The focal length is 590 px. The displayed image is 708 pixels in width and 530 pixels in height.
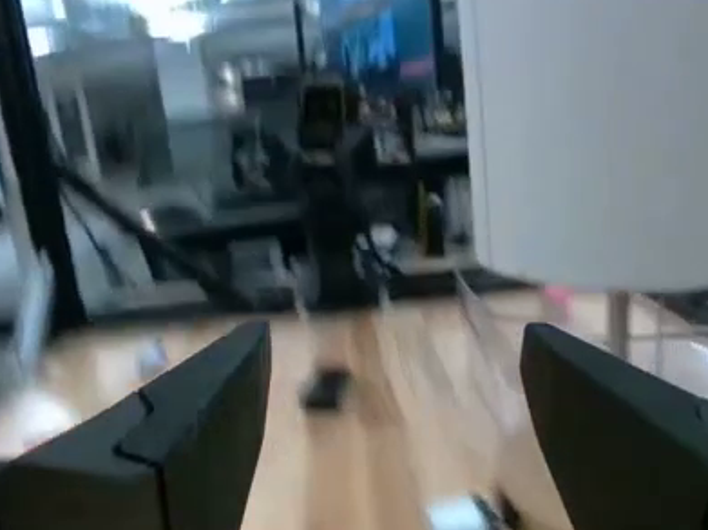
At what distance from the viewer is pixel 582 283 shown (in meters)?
0.266

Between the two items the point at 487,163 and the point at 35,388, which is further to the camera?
the point at 35,388

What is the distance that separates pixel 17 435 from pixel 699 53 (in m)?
0.584

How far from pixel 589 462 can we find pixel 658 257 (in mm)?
193

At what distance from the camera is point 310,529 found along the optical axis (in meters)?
0.385

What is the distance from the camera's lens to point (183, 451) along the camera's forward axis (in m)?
0.064

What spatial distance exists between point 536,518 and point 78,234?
668 mm

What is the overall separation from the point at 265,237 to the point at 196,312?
0.385m

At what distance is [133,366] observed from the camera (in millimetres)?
657

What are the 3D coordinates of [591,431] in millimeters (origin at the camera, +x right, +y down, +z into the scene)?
(33, 23, 83)

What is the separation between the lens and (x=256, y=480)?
43.8cm

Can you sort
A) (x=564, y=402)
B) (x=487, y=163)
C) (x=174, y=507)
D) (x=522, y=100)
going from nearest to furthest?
(x=174, y=507)
(x=564, y=402)
(x=522, y=100)
(x=487, y=163)

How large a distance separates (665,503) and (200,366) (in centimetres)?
6.1

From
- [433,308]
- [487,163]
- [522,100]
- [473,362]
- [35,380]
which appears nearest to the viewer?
[522,100]

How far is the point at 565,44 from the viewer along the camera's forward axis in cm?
24.5

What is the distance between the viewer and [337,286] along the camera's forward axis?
2.507 ft

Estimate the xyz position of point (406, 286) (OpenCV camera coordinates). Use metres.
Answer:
(0.068, 0.028, 0.773)

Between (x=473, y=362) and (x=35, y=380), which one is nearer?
(x=473, y=362)

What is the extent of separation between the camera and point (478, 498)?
357mm

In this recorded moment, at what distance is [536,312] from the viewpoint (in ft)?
2.301

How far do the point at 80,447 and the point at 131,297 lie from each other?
821 mm

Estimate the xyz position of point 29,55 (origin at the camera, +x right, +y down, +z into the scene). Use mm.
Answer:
(-388, -251, 684)

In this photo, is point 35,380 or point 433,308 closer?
point 35,380
